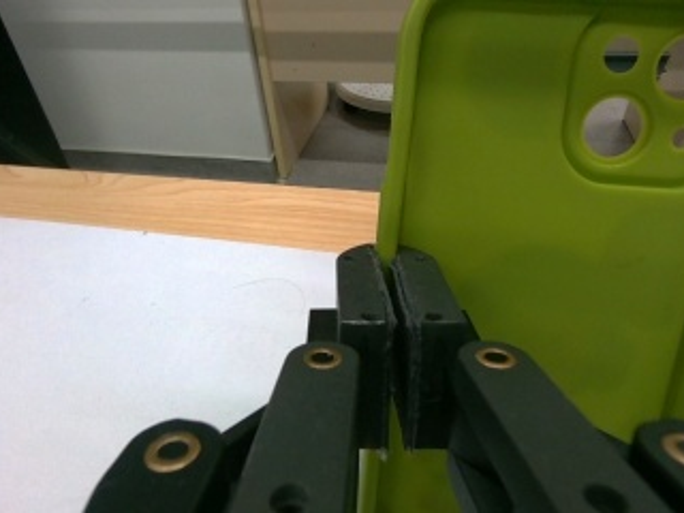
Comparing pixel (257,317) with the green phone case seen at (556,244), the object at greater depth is pixel (257,317).
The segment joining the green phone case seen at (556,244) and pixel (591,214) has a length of 1.0 cm.
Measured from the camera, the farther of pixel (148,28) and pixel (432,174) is pixel (148,28).
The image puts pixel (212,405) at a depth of 20.0 cm.
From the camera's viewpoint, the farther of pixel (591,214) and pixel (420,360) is pixel (591,214).
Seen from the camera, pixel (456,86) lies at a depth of 10.3 cm.
